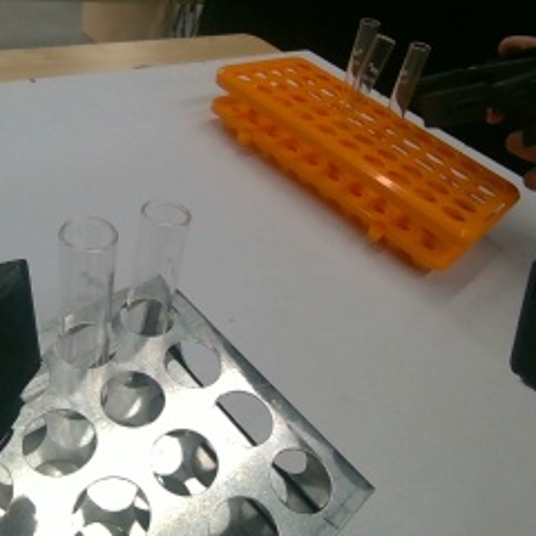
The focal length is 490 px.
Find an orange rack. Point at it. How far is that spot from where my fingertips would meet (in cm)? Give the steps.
Where the fingertips would meet: at (266, 276), depth ≈ 11.2 cm
Orange rack: at (425, 199), depth ≈ 34.6 cm
Forward = object depth - fingertip depth = 34.6 - 11.2 = 23.4 cm
Right of the fingertips ≈ 13.5 cm
Down from the fingertips ≈ -5.1 cm
Distance = √(forward² + right² + down²) = √(23.4² + 13.5² + (-5.1)²) = 27.5 cm
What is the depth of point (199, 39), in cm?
64.9
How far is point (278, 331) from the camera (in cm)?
27.7
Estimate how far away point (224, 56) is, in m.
0.619
